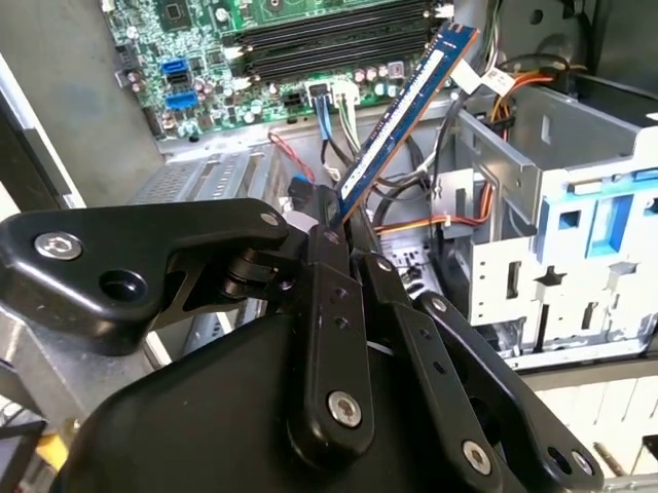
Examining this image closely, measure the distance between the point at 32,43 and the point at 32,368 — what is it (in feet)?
0.734

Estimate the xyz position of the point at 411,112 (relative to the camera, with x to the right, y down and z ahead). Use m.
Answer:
(0.028, -0.045, 0.137)

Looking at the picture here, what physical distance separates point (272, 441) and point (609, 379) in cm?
29.5

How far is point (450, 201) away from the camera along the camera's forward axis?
0.323 m

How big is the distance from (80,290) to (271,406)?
1.41 inches

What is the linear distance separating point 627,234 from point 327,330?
0.685ft

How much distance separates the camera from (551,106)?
0.269 m

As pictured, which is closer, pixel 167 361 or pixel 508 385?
pixel 508 385

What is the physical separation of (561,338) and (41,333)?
28.7 cm

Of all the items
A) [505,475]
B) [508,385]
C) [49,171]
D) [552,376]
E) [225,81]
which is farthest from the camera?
[225,81]

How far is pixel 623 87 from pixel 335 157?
0.204m

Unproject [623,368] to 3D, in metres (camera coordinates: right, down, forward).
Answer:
(0.196, 0.081, 0.267)

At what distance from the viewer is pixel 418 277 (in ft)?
1.210

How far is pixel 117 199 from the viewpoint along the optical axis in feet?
0.882

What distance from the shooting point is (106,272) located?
0.069m

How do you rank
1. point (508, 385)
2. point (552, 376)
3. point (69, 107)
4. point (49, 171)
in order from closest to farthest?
point (508, 385) < point (49, 171) < point (69, 107) < point (552, 376)

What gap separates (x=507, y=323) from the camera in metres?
0.282

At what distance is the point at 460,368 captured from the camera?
10.5cm

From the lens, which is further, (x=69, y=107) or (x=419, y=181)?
(x=419, y=181)

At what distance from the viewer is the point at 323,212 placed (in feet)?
0.476

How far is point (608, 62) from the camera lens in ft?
0.973

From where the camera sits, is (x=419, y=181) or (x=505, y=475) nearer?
(x=505, y=475)

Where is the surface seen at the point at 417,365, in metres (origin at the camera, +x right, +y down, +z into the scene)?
(0.018, 0.024, 0.082)
